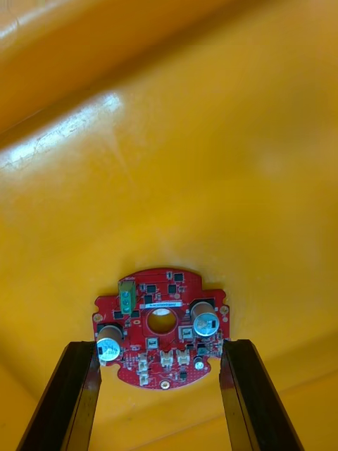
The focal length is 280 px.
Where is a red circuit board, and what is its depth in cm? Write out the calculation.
Pixel: (136, 329)
Opposite edges: (94, 331), (229, 325)
Size in pixels = √((229 - 94)² + (331 - 325)²) = 135 px
Actual size ≈ 9.2 cm
Distance = focal length · actual size / size in pixels = 280 · 9.2 / 135 = 19.1 cm
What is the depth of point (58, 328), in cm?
19.3
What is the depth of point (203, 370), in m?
0.195
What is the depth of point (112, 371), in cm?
20.9
